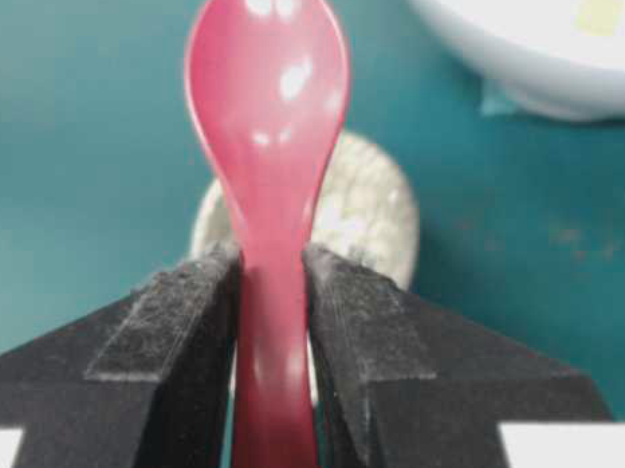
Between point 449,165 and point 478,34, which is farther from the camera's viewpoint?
point 449,165

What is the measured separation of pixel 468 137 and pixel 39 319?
153 millimetres

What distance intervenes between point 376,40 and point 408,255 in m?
0.12

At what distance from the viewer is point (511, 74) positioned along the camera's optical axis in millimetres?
247

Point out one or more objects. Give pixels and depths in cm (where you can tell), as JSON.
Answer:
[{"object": "spoon", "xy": [268, 122]}, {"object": "block", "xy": [600, 11], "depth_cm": 29.9}]

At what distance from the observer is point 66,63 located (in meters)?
0.32

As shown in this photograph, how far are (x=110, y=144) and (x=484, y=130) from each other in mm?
128

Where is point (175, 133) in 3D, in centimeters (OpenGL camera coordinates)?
(-4.7, 3.5, -30.0)

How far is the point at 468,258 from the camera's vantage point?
10.73 inches

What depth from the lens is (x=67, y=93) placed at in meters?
0.31

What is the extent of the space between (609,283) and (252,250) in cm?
14.4

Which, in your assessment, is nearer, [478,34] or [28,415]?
[28,415]

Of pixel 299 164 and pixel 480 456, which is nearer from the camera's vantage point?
pixel 480 456

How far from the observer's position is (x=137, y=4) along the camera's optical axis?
1.106ft

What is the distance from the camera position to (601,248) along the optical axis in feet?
0.90

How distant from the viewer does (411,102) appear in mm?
307

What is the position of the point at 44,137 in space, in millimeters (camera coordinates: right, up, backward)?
(-93, 34, -300)

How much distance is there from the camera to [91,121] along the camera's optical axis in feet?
1.00
